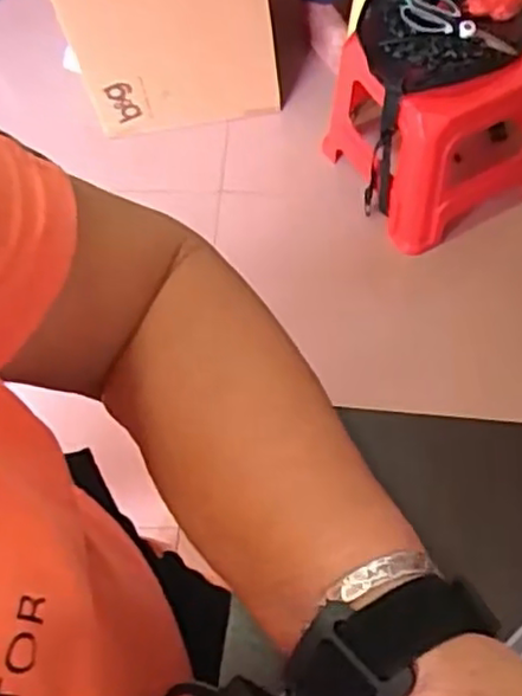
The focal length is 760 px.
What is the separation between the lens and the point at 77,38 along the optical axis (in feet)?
4.263

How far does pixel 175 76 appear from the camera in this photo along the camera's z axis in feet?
4.589

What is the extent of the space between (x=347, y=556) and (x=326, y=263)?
1178 mm

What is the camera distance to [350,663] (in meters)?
0.231

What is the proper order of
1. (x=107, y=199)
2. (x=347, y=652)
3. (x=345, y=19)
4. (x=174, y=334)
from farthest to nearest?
(x=345, y=19)
(x=107, y=199)
(x=174, y=334)
(x=347, y=652)

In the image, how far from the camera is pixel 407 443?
0.360 metres

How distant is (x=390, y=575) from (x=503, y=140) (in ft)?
4.349

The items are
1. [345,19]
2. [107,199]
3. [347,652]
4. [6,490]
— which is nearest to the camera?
[347,652]

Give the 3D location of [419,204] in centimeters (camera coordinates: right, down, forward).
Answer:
(26.6, -24.1, 124.4)

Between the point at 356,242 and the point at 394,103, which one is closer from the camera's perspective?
the point at 394,103

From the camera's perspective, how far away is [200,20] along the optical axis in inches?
52.06

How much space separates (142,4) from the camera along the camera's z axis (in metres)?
1.268

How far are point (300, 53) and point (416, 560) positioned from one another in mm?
1486

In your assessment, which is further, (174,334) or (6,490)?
(174,334)

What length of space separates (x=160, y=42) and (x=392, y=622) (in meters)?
1.284

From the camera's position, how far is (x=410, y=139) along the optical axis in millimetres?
1156

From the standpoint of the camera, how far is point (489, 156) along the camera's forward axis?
1.419 m

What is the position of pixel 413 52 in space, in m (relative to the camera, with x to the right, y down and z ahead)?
(0.231, -0.447, 1.119)

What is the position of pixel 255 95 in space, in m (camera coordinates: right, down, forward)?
(-0.009, -0.489, 1.461)

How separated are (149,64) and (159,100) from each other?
0.083m

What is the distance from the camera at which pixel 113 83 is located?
4.496 ft

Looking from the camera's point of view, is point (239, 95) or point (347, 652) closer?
point (347, 652)

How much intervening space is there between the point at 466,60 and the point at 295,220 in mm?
410
